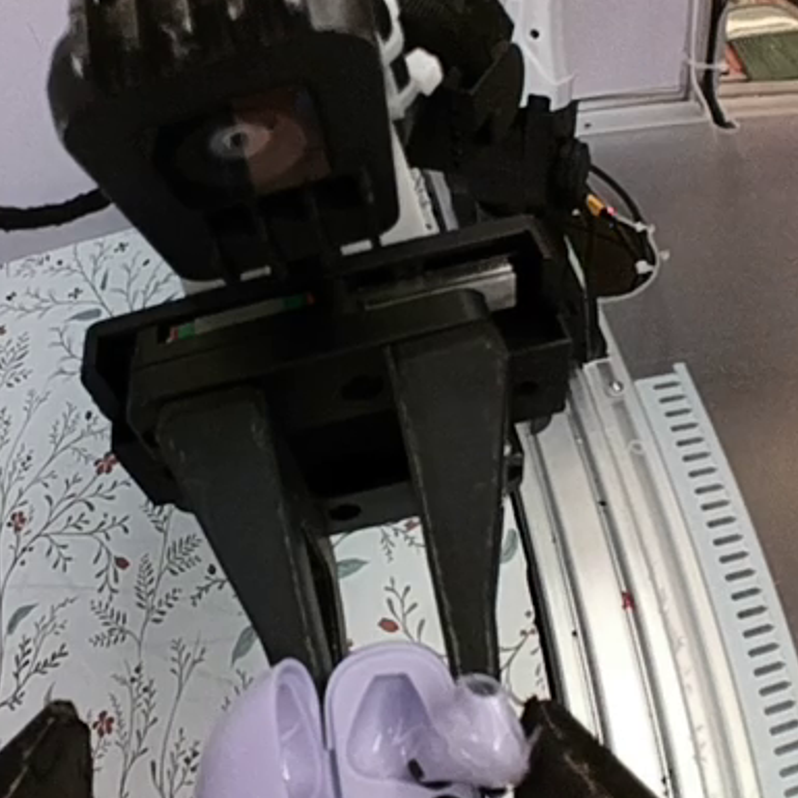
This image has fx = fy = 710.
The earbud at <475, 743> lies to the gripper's right.
